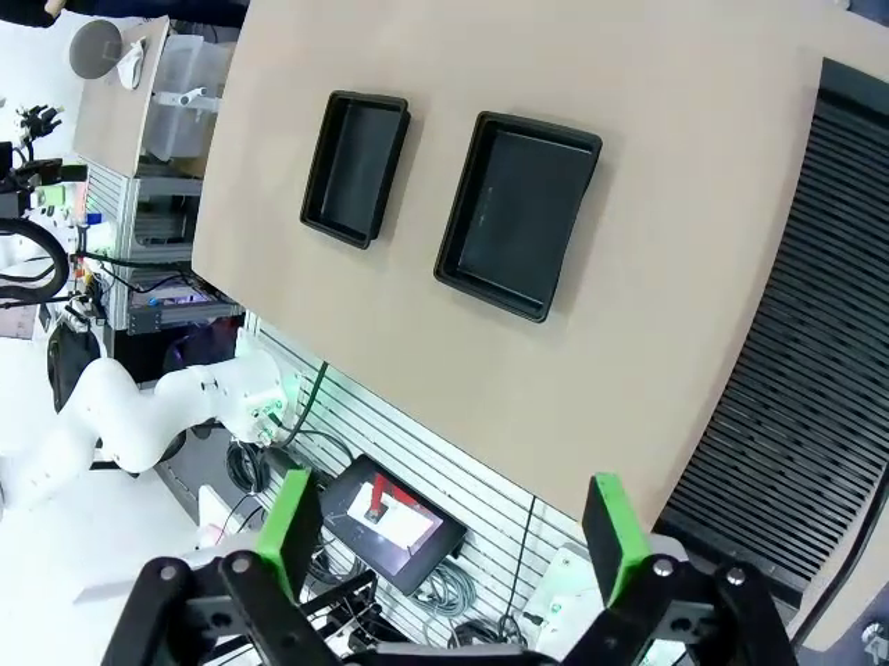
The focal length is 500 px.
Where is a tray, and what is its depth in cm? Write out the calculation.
Location: (525, 176)
Endpoints: (486, 300), (542, 122)
Size in the image = sqrt((542 - 486)^2 + (300 - 122)^2) = 187 px
True size ≈ 19.0 cm
Depth = focal length * true size / size in the image = 500 * 19.0 / 187 = 50.8 cm
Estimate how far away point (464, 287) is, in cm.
52.0
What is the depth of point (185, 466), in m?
3.036
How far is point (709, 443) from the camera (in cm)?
40.0
